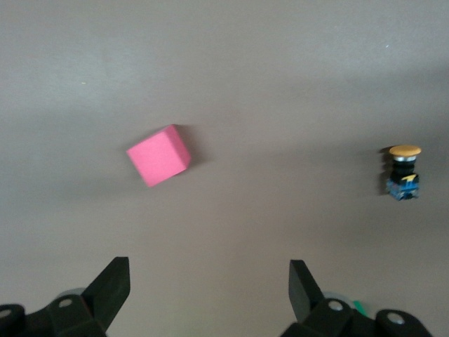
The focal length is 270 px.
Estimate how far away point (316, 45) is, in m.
0.374
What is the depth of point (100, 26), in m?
0.367
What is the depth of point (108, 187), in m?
0.442
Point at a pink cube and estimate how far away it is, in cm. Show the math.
Pixel: (159, 155)
Edge pixels: (137, 169), (184, 143)
Span in the image = sqrt((184 - 137)^2 + (169 - 143)^2) = 54 px
Real span ≈ 7.8 cm
Depth = focal length * real span / span in the image = 270 * 7.8 / 54 = 39.0 cm
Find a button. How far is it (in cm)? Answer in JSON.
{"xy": [403, 172], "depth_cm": 40.0}
